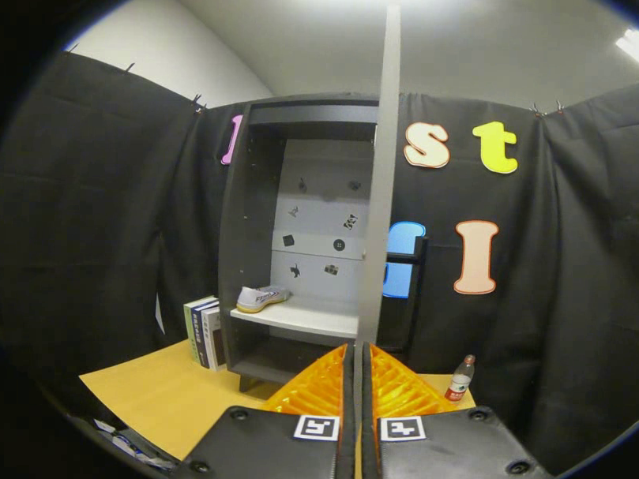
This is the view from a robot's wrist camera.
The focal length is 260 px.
### What distance is there between the spot at pixel <218, 365> and the spot at pixel <242, 125>? I need it in centimetres.
84.0

### What distance is there between the spot at pixel <437, 150> and the spot at pixel <422, 61>? I need it in centimetres.
120.0

### What distance is there between the spot at pixel <348, 271> and the spot at pixel <220, 312>? I need it in centimetres.
42.0

### Work out whether the spot at pixel <220, 312> or the spot at pixel <348, 271> is the more distant one.
spot at pixel <348, 271>

### Identify whichever of the spot at pixel <268, 87> and the spot at pixel <218, 365> lies farther from the camera.
spot at pixel <268, 87>

### Estimate the camera's range to the spot at pixel <422, 61>. I need it in centimetres.
132.5

